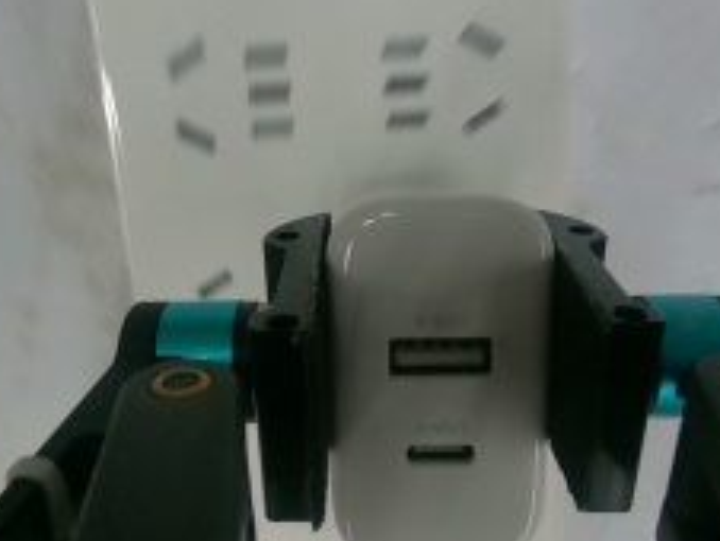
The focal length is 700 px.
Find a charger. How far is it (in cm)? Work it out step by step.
Position in the image: (434, 259)
Edge pixels: (336, 378), (543, 378)
Apparent span = 543 - 336 = 207 px
Real span: about 2.7 cm
Depth = focal length * real span / apparent span = 700 * 2.7 / 207 = 9.1 cm
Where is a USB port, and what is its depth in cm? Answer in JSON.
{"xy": [422, 354], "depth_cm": 8.7}
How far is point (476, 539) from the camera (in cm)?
8.9
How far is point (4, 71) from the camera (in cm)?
15.1
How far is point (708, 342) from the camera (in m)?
0.078
